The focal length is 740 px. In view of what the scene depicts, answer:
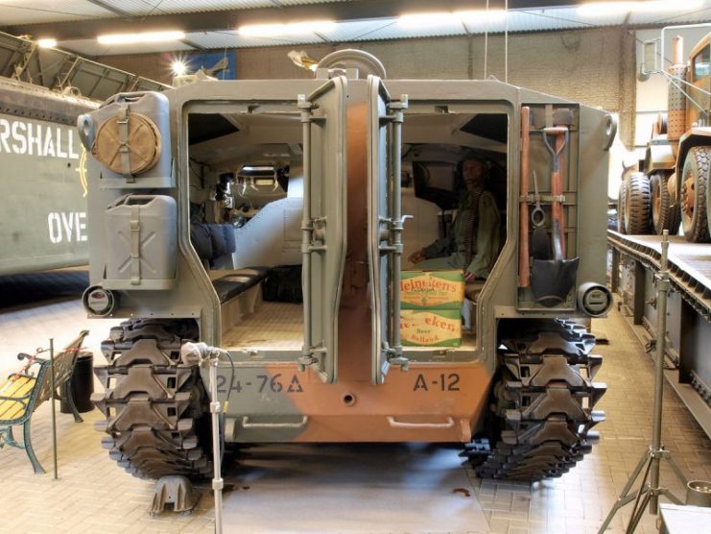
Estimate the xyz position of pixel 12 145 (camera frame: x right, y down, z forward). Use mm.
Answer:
(-4348, -1541, 9336)

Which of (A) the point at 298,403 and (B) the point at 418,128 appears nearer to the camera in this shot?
(A) the point at 298,403

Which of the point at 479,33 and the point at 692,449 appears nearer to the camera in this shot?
the point at 692,449

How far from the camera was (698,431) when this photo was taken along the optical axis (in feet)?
19.0

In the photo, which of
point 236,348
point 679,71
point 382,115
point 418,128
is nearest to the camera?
point 382,115

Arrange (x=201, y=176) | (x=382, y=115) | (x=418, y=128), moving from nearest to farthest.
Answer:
(x=382, y=115)
(x=418, y=128)
(x=201, y=176)

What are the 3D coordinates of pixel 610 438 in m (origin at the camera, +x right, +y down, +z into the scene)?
(1.92, 1.29, 5.53)

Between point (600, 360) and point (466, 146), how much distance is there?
6.50 feet

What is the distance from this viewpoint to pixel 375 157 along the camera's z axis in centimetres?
321

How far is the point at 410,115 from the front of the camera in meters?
4.48

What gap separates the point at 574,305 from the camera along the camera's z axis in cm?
389

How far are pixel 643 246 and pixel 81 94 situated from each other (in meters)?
9.33

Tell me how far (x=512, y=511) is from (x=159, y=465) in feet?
6.59

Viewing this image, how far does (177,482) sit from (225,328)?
0.99 m

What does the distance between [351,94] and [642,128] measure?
1657cm

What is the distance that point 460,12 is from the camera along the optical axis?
50.1ft

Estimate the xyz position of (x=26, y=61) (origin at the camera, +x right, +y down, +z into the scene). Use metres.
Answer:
(-4.67, -2.91, 10.44)

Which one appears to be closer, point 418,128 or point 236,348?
point 236,348

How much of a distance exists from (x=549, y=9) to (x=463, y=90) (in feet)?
44.5

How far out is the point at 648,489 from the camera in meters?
3.47

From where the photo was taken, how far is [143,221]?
363 centimetres

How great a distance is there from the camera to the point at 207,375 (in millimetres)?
3877

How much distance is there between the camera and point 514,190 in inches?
152
